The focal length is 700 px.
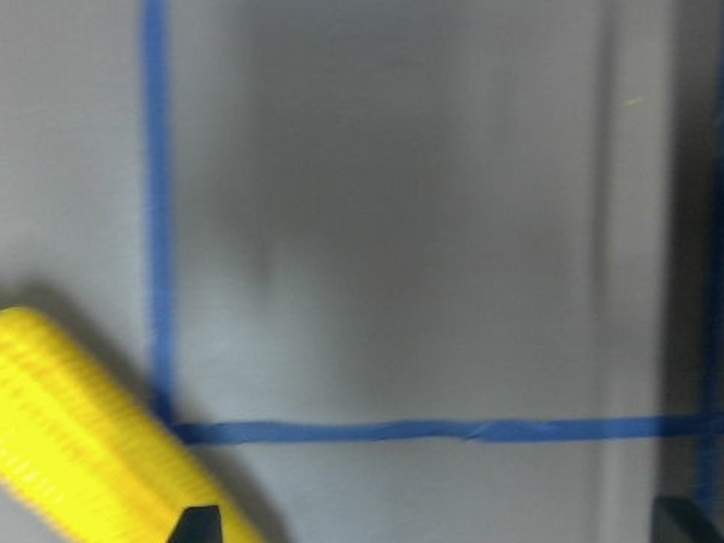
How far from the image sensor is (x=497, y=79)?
0.293 metres

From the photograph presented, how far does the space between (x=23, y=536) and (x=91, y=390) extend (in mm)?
90

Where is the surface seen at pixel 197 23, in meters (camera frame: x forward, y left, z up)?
(0.275, 0.064, 0.097)

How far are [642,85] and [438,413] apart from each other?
0.553ft

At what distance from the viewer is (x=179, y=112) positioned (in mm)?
279

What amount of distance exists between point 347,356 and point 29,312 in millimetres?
124

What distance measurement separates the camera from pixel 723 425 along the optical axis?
32.8 cm

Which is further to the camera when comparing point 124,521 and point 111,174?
point 111,174

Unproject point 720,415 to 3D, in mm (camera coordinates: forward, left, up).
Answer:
(327, -169, -68)

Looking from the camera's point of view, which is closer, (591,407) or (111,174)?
(111,174)

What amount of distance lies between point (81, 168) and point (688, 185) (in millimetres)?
258

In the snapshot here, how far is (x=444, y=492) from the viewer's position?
1.035 feet

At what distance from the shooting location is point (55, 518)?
251 mm

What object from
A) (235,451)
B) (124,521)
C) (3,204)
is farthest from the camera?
(235,451)

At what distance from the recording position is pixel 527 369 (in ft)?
1.024

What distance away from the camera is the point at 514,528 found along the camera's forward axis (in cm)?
32.2

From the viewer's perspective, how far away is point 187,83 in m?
0.278

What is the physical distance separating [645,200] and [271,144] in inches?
6.50

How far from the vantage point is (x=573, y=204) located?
304mm

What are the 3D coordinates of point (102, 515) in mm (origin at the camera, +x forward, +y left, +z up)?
(250, 92, -86)

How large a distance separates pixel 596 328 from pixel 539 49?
4.92 inches

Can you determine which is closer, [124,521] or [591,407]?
[124,521]

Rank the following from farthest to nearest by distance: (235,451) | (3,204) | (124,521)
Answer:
(235,451), (3,204), (124,521)
